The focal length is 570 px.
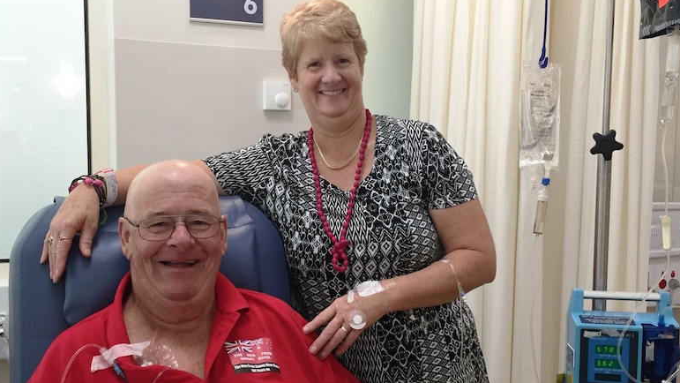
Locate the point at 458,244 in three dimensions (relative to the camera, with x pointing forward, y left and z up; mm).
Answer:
(1451, -301, -134)

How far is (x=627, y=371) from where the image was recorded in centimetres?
124

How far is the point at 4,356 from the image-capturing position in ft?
6.05

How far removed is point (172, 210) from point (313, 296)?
442 millimetres

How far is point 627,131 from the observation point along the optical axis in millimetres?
1759

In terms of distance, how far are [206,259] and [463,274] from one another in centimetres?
62

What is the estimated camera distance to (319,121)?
1500 millimetres

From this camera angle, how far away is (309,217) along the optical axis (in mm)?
1448

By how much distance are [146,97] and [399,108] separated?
4.13ft

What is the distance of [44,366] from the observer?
1.16 m

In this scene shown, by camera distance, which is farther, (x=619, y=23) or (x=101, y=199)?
(x=619, y=23)

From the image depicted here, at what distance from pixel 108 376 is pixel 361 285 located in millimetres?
589

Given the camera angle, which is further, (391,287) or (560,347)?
(560,347)

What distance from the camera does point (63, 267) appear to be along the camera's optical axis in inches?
51.2

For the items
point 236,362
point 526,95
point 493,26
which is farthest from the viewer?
point 493,26

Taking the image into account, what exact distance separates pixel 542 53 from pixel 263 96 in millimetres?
939

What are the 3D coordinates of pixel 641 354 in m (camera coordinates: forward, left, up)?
(1.24, -0.65, -0.35)

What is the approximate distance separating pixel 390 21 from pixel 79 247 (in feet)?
5.95

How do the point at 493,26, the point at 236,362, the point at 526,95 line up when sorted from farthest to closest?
1. the point at 493,26
2. the point at 526,95
3. the point at 236,362

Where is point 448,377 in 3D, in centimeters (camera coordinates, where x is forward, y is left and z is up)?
(145, -28, -47)

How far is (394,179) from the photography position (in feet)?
4.76

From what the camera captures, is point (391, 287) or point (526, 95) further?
point (526, 95)

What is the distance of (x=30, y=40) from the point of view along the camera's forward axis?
2.03m
